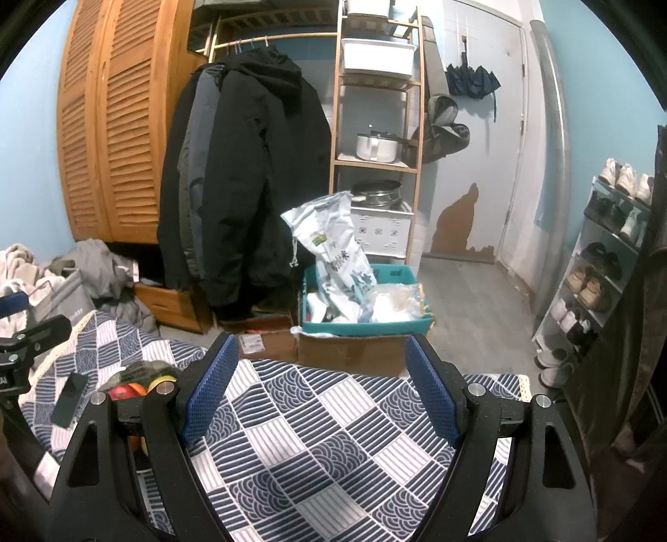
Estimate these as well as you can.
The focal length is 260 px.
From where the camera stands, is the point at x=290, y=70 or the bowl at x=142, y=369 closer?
the bowl at x=142, y=369
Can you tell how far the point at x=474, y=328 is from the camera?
about 1112 mm
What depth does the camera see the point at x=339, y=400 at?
about 415 mm
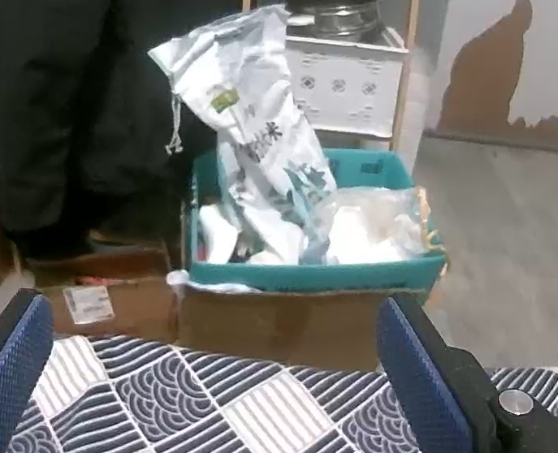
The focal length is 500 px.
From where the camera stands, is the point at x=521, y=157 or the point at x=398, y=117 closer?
the point at x=398, y=117
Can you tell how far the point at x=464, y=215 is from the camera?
about 1406 mm
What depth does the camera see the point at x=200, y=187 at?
about 760 mm
